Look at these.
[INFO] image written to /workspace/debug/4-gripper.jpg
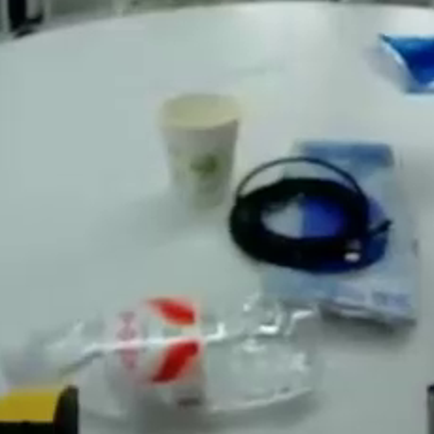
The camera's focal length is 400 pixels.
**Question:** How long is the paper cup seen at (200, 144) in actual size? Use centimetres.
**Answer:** 9.5

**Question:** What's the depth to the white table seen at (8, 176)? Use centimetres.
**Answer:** 37.2

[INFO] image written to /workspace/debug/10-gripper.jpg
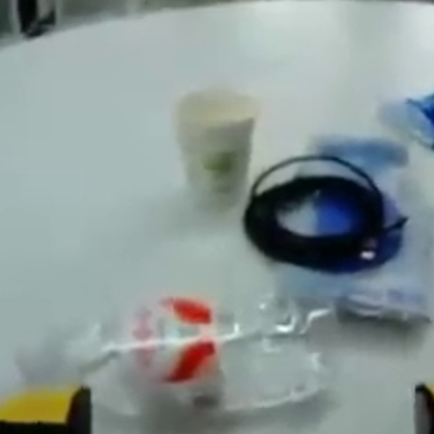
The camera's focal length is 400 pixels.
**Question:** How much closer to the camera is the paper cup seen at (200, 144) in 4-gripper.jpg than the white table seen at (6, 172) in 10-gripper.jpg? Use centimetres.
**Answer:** 8.6

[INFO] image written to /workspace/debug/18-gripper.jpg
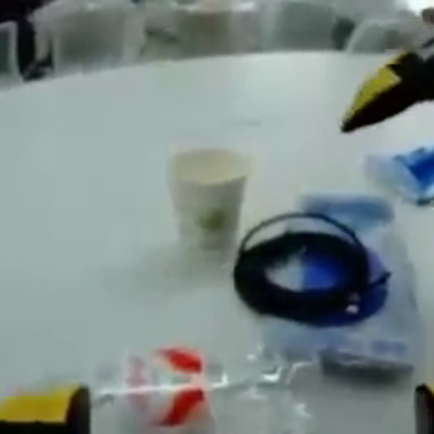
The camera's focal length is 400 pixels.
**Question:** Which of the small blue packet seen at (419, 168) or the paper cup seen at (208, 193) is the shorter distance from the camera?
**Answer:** paper cup

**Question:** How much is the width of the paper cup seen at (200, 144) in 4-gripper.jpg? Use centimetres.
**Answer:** 5.8

